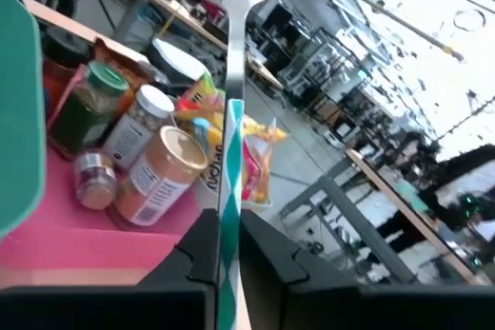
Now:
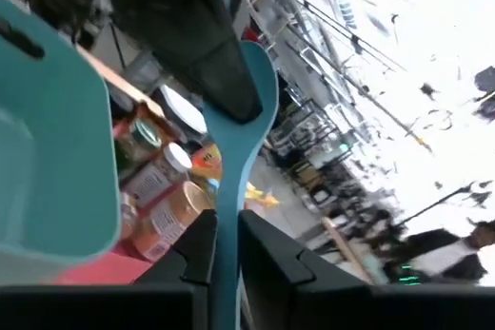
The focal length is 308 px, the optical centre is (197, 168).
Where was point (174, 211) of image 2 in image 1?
[153, 164]
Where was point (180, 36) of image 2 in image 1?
out of view
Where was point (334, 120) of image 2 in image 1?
[348, 46]
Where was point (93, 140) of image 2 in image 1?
[22, 89]
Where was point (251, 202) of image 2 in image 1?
[252, 138]
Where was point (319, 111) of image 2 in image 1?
[331, 40]
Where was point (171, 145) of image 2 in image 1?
[144, 88]
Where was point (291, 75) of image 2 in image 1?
[296, 6]
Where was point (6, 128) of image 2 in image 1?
out of view
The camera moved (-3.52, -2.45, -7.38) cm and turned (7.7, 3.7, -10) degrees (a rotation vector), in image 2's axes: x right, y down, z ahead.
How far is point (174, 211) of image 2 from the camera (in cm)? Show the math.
Same point in image 1: (153, 164)
Lens distortion: small
Without the rotation = (153, 164) rotated by (-7.7, -3.7, 10) degrees = (130, 196)
Parallax in x = 130 - 174 = -44 px
Pixels from centre = 130 - 197 = -67 px
Depth = (focal length * move right - pixels from centre * move ahead) / parallax = (308 * (-3.52) - (-67) * (-7.38)) / (-44) = (-1084.16 - 494.46) / (-44) = -1578.62 / (-44) = 35.9 cm
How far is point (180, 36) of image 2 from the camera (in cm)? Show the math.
Same point in image 1: out of view, so can't triangulate
Depth by eye: about 13.5 cm
